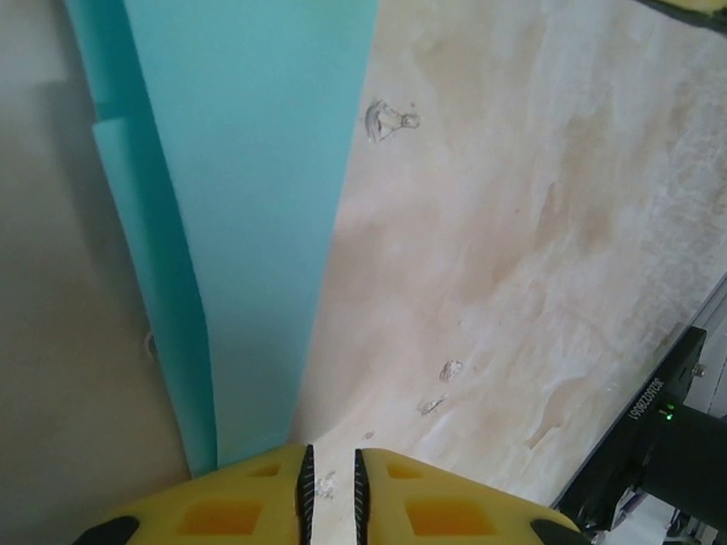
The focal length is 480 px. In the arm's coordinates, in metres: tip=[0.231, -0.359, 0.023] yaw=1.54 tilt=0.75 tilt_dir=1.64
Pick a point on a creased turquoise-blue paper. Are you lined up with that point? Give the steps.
Creased turquoise-blue paper: pixel (254, 81)
Where the gripper would land if lowered straight down: (306, 447)
Offset right in the picture ≈ -0.011 m
Offset up in the picture ≈ 0.070 m
Picture right, in the arm's axes = (cos(yaw), sin(yaw)) = (cos(1.54), sin(1.54)) = (0.031, 1.000)
Picture up, in the arm's axes = (-sin(yaw), cos(yaw)) = (-1.000, 0.031)
Move = offset right * picture right + offset up * picture up = -0.011 * (0.031, 1.000) + 0.070 * (-1.000, 0.031) = (-0.070, -0.009) m
New position = tip + move = (0.231, -0.359) + (-0.070, -0.009) = (0.161, -0.368) m
Length of the move = sqrt((-0.070)^2 + (-0.009)^2) = 0.071 m
Lined up (within 0.02 m)? 0.071 >= 0.02, so no
